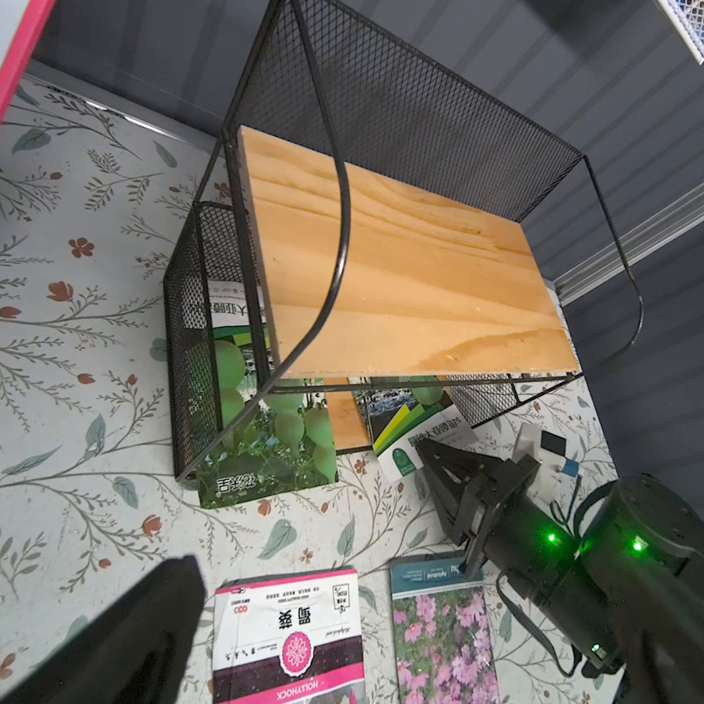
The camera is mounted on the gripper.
How far to go forward till I'm level with the seed bag at <395, 446>? Roughly is fine.
Answer:
11in
